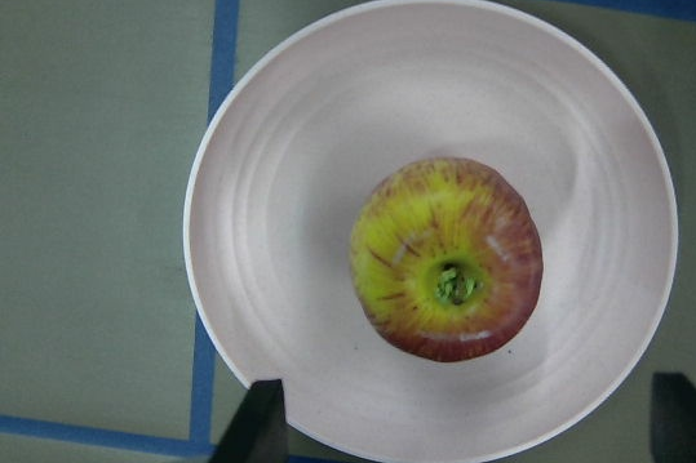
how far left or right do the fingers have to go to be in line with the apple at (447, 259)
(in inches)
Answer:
0.1 inches left.
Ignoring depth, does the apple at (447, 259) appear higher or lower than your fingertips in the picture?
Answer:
Higher.
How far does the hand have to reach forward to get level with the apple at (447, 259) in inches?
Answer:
1.6 inches.
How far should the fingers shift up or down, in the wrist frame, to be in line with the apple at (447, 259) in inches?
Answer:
1.0 inches up.
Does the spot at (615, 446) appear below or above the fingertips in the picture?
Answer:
Below.
